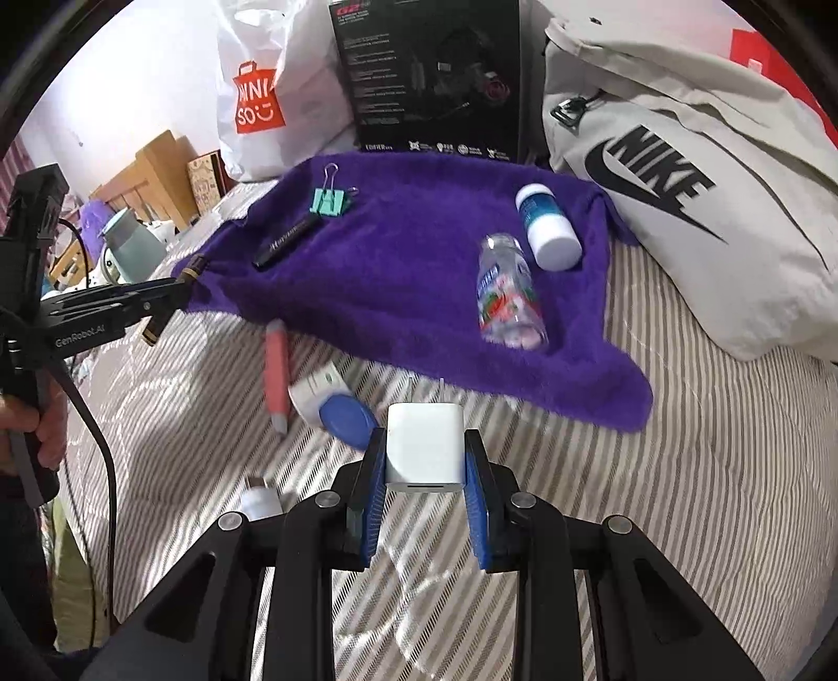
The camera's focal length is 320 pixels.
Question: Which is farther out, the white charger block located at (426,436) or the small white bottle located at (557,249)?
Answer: The small white bottle

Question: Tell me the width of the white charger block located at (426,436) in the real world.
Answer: 2.6cm

